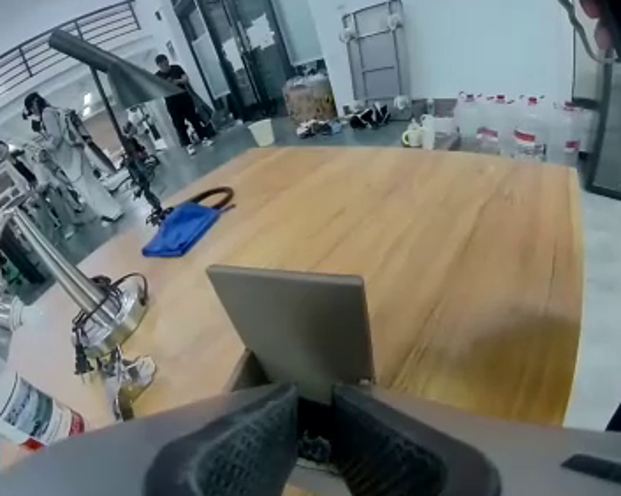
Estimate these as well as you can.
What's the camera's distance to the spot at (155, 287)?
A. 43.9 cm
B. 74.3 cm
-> A
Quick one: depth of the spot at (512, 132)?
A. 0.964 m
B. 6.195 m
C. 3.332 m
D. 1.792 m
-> D
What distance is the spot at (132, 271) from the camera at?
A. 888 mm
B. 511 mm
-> B
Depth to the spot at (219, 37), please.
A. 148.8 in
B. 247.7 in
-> A
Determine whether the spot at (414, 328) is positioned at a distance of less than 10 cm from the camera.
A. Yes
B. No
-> B
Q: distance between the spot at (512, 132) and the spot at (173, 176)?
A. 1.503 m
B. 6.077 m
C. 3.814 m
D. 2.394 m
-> C
